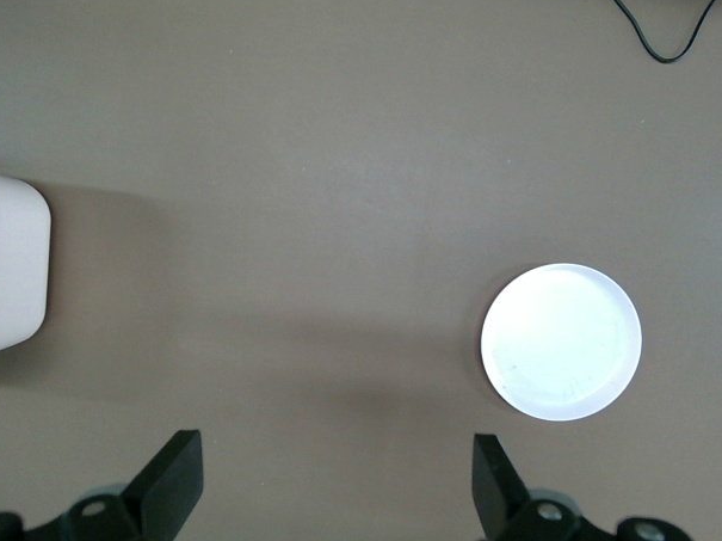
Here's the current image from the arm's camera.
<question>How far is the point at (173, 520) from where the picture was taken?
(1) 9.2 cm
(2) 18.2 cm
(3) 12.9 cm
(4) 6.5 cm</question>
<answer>3</answer>
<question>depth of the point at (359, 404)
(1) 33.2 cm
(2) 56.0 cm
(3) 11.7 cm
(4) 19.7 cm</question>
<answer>2</answer>
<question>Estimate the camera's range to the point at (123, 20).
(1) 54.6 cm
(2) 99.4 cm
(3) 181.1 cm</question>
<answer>1</answer>
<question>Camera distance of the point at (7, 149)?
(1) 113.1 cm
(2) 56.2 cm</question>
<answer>2</answer>
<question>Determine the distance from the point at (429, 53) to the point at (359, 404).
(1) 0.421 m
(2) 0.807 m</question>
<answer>1</answer>
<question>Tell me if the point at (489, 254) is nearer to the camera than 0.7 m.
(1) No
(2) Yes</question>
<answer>2</answer>
